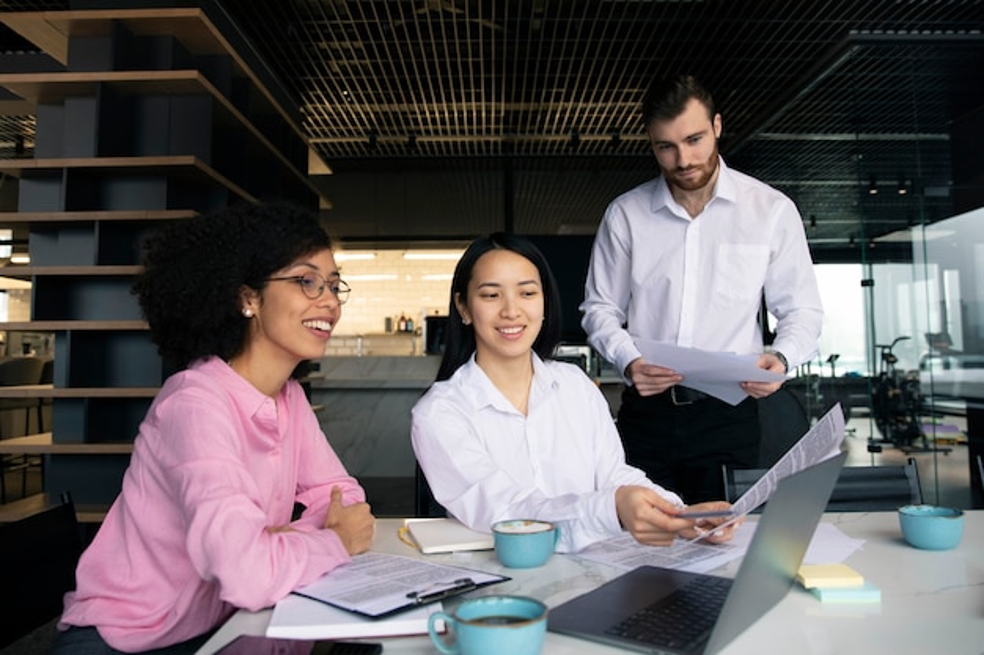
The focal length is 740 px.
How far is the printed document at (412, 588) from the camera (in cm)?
103.0
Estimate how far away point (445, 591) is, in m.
0.972
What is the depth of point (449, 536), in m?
1.335
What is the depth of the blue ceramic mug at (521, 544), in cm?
114.2
